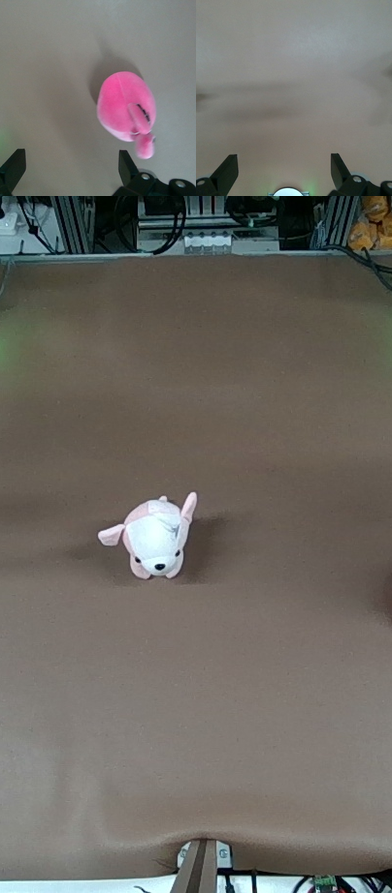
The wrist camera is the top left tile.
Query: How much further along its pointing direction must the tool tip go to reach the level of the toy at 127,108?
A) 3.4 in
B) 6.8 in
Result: B) 6.8 in
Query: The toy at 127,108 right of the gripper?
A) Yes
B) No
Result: A) Yes
